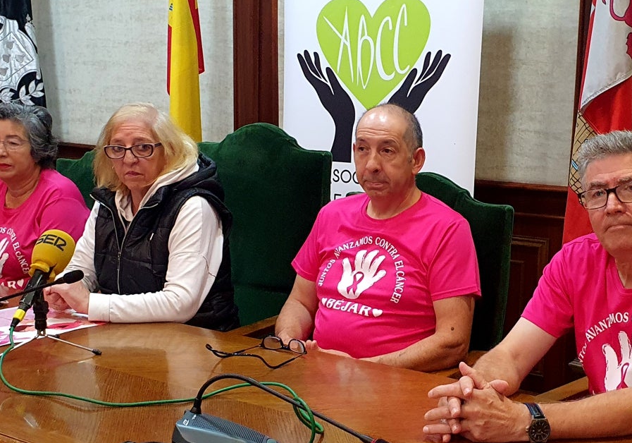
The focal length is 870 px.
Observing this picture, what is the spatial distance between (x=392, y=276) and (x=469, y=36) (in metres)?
1.12

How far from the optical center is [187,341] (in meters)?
1.98

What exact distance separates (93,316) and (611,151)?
126 centimetres

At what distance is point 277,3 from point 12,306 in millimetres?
2064

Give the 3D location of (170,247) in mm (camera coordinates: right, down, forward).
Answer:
(-392, 69, 2346)

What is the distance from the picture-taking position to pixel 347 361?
184cm

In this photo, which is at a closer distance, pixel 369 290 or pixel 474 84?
pixel 369 290

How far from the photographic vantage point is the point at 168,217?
236cm

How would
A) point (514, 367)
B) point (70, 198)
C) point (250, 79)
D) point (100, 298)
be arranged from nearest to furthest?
point (514, 367) < point (100, 298) < point (70, 198) < point (250, 79)

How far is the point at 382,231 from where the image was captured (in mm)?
2315

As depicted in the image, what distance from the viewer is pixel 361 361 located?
185cm

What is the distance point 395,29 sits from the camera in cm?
314

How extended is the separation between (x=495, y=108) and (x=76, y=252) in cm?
170

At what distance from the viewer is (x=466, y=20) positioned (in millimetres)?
2989

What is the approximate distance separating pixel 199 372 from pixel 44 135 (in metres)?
1.55

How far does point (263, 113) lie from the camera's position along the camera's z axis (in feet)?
13.0

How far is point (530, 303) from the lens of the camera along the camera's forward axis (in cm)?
185

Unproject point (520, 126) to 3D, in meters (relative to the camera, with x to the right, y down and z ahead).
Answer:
(0.78, -0.36, 3.29)

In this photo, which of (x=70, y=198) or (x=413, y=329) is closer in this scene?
(x=413, y=329)

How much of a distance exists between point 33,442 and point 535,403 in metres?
0.83

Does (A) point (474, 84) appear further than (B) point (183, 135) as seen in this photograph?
Yes

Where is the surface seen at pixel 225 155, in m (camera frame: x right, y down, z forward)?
(-0.31, -0.22, 2.95)

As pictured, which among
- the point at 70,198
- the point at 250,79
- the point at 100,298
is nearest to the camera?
the point at 100,298
